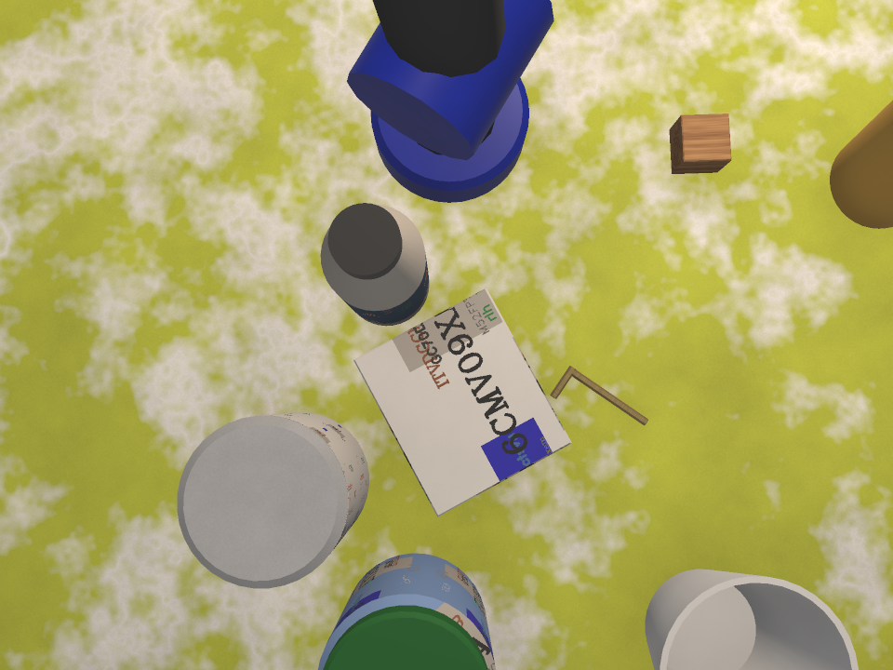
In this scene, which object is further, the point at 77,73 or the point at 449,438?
the point at 77,73

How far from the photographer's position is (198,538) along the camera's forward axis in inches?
14.48

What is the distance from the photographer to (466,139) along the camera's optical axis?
0.363 metres

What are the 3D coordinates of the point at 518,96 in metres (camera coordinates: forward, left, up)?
(0.460, -0.038, 0.127)

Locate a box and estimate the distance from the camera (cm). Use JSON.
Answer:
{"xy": [462, 402], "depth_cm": 45.1}

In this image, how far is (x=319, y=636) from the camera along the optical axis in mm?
472

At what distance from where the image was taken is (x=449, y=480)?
448 mm

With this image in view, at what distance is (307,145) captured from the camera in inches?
19.43

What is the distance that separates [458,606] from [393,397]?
11.8 centimetres

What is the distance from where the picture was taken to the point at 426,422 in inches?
17.72

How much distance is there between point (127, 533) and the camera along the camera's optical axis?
0.476 m

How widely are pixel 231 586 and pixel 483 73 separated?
30.3 centimetres

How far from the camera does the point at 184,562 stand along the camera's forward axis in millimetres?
475

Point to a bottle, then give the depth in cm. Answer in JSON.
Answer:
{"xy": [376, 263], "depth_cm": 35.3}

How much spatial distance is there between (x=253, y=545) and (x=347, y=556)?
0.116 metres

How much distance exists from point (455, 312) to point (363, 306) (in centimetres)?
7.5

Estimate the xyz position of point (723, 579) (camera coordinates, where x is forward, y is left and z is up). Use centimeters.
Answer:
(39.8, -12.7, -11.2)

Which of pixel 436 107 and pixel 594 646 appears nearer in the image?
pixel 436 107

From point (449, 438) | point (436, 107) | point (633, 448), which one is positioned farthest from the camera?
point (633, 448)
